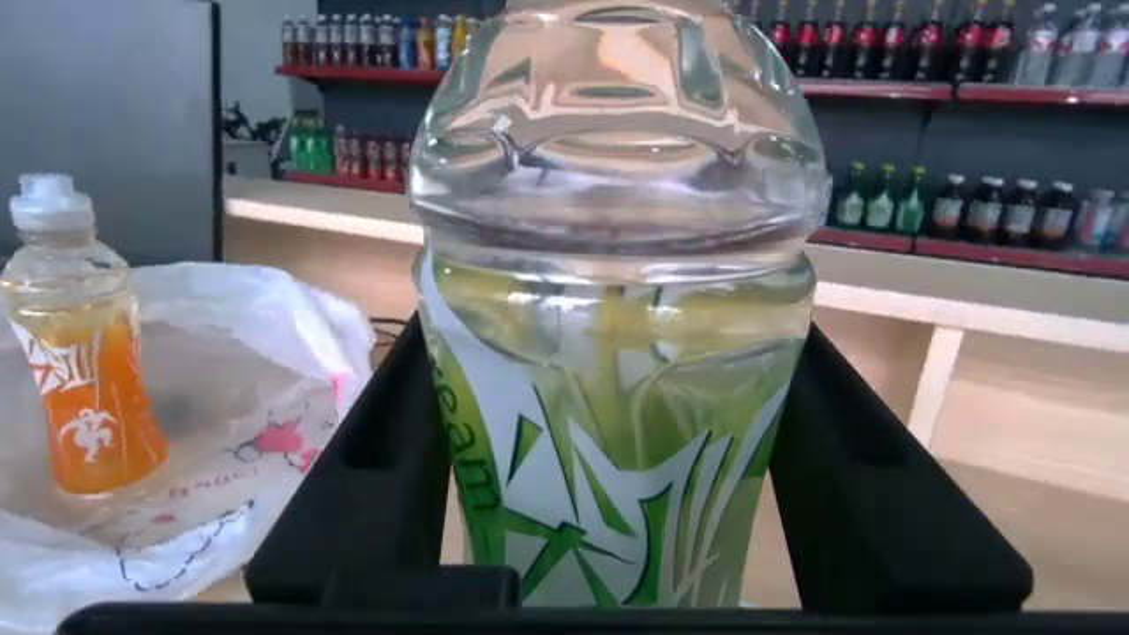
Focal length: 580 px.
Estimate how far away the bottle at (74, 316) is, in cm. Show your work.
Real size ≈ 21.3 cm
Edges: (37, 175), (120, 485)
Size in the image = √((120 − 37)² + (485 − 175)²) = 321 px
Depth = focal length × real size / size in the image = 580 × 21.3 / 321 = 38.5 cm
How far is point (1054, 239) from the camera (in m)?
1.45
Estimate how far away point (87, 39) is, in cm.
60.9
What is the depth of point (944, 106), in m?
1.59
